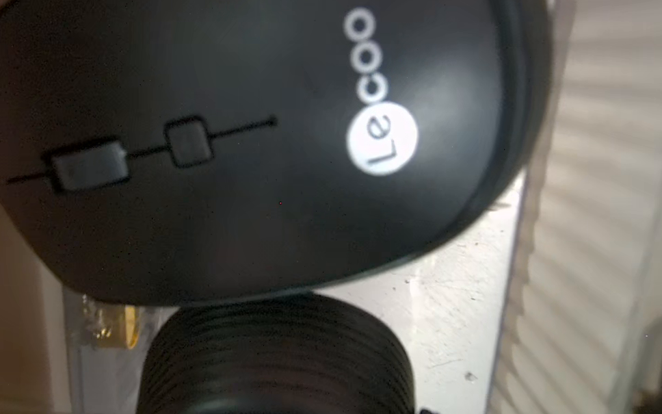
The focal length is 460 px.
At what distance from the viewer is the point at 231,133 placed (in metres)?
0.070

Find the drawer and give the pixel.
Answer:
(600, 138)

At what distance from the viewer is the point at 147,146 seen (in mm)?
71

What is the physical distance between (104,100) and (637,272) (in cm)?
29.1

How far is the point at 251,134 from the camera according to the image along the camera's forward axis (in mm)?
70

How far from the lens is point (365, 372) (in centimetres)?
9.1

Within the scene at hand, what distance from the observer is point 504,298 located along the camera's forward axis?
28.0 cm

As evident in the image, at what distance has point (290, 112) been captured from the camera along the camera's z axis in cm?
6.9

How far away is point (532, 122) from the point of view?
72 mm

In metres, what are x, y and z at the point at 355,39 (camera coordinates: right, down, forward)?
(0.003, -0.023, 0.066)

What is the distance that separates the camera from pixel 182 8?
0.214ft

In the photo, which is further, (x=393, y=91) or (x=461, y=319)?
(x=461, y=319)

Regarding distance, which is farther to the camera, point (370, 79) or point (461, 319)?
point (461, 319)

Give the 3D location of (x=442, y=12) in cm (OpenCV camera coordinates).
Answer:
(1.5, -2.5, 6.5)

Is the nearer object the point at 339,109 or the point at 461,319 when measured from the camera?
the point at 339,109

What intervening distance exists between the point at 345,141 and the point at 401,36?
1.6 cm
